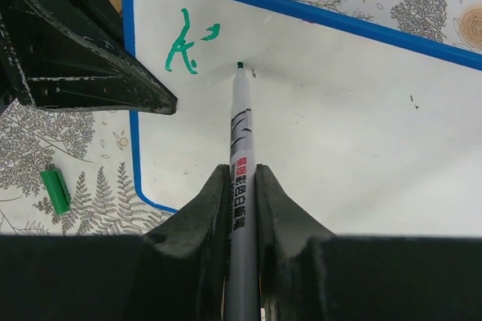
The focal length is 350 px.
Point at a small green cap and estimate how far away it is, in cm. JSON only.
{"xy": [52, 178], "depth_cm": 31.2}
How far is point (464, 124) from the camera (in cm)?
18.3
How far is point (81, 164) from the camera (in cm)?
32.2
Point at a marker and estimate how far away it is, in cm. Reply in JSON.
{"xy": [242, 292], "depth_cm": 9.0}
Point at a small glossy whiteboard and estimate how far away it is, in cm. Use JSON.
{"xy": [415, 143], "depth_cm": 19.9}
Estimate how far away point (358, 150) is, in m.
0.212
